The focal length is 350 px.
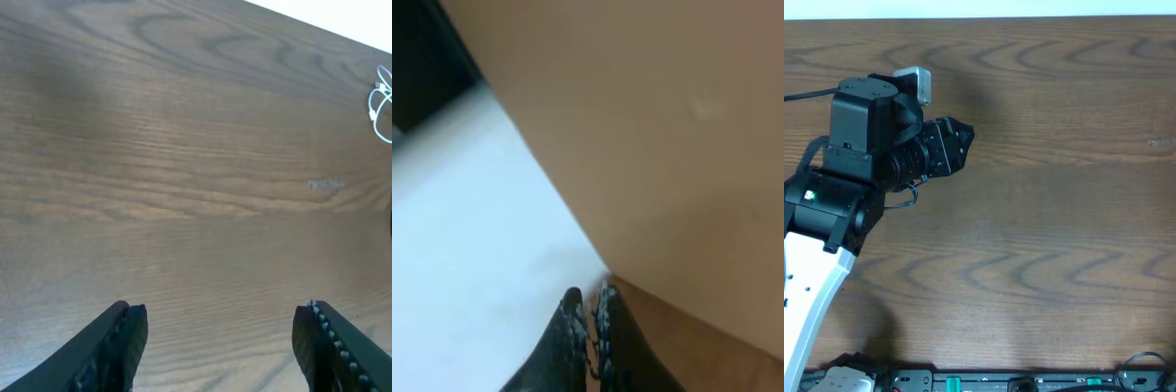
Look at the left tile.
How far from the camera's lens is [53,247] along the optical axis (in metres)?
0.347

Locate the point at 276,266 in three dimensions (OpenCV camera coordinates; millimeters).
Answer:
(107, 93, 463)

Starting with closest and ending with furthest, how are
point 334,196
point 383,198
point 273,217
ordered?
point 273,217 → point 334,196 → point 383,198

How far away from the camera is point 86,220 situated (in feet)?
1.201

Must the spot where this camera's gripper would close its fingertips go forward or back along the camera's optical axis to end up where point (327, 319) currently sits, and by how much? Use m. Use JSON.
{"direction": "back", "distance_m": 0.017}

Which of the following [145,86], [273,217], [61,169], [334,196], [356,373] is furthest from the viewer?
[334,196]

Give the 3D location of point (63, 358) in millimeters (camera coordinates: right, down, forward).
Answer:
(-24, 29, 65)

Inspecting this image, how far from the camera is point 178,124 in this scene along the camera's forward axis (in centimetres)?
44.5

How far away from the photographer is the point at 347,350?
0.065m

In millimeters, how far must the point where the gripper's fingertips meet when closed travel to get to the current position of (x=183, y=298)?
310

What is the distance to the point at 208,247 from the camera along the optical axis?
16.68 inches

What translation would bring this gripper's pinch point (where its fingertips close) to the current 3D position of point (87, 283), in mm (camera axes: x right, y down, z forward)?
(-111, 52, 258)

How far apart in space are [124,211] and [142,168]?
0.056 meters

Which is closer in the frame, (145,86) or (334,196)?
(145,86)

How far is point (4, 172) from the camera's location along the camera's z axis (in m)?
0.342

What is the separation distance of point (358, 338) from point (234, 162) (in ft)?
1.354

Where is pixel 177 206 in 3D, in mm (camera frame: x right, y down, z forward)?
(-22, 12, 417)

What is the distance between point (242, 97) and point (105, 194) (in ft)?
0.819

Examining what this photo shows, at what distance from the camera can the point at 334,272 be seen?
1.678 ft

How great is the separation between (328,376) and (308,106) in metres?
0.562

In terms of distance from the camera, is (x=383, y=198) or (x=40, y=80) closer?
(x=40, y=80)

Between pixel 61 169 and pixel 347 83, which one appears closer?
pixel 61 169

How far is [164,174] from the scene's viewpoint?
420 mm

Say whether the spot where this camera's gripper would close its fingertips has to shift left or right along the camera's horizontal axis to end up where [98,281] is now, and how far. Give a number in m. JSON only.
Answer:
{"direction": "left", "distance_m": 0.102}

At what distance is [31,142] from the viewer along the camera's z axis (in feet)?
1.181

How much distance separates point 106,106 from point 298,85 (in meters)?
0.328

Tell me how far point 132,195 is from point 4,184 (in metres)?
0.121
